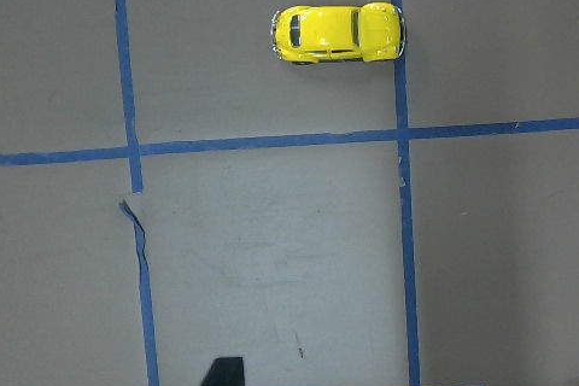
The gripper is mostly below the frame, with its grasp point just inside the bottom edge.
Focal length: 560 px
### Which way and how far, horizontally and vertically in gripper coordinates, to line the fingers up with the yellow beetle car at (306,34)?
62 mm to the left, then 135 mm up

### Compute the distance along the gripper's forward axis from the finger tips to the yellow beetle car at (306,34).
304 mm

